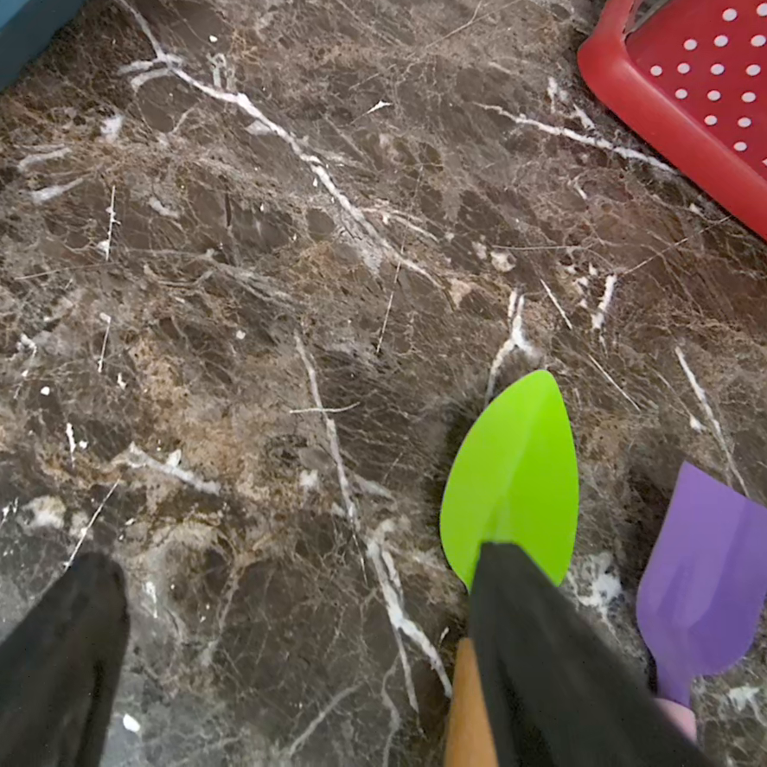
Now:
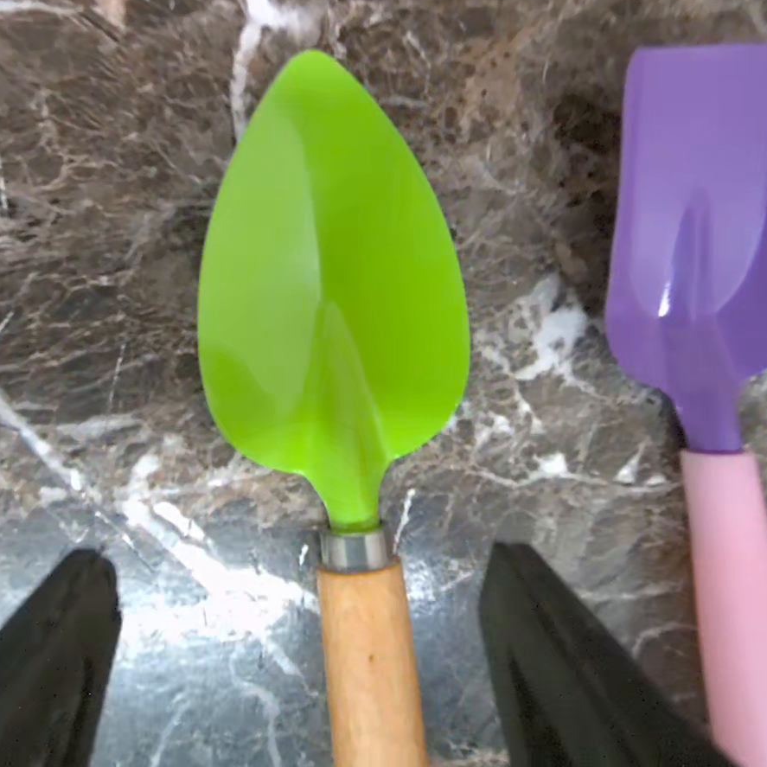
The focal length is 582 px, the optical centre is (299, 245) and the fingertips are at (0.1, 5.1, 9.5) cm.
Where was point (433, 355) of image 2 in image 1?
[550, 556]
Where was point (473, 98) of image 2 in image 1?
[595, 437]
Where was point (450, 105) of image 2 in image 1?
[584, 433]
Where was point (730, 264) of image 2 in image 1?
[696, 604]
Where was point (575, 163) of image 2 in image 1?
[634, 500]
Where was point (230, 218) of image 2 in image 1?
[486, 424]
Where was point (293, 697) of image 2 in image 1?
[409, 724]
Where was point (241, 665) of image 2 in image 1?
[389, 682]
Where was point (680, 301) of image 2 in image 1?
[668, 609]
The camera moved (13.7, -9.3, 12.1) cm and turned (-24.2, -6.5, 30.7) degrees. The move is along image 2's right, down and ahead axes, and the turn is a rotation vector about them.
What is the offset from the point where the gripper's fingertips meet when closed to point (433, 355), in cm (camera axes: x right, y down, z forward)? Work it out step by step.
Same point in image 1: (550, 556)
Lens distortion: small
Without the rotation = (550, 556) rotated by (24.2, 6.5, -30.7) degrees = (669, 126)
Disparity in x = 669 − 433 = 236 px
Pixels from centre = 669 − 299 = 370 px
Depth = (focal length × move right − pixels from centre × move ahead) / disparity = (582 × 13.7 − 370 × 12.1) / 236 = (7973.4 − 4477) / 236 = 3496.4 / 236 = 14.8 cm
Right of the camera ≈ 3.4 cm
Down from the camera ≈ 2.6 cm
From the fingertips = (right, down, depth) − fingertips = (3.4, 2.6, 14.8) − (0.1, 5.1, 9.5) = (3.3, -2.5, 5.3) cm
If I closed now, would that point be between the fingertips? no
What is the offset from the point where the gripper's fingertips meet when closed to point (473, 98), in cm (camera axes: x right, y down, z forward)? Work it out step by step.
Same point in image 1: (595, 437)
Lens distortion: small
Without the rotation = (595, 437) rotated by (24.2, 6.5, -30.7) degrees = (680, -10)
Disparity in x = 680 − 473 = 207 px
Pixels from centre = 680 − 299 = 381 px
Depth = (focal length × move right − pixels from centre × move ahead) / disparity = (582 × 13.7 − 381 × 12.1) / 207 = (7973.4 − 4610.1) / 207 = 3363.3 / 207 = 16.2 cm
Right of the camera ≈ 4.8 cm
Down from the camera ≈ -3.8 cm
From the fingertips = (right, down, depth) − fingertips = (4.8, -3.8, 16.2) − (0.1, 5.1, 9.5) = (4.7, -8.9, 6.7) cm
If I closed now, would that point be between the fingertips? no
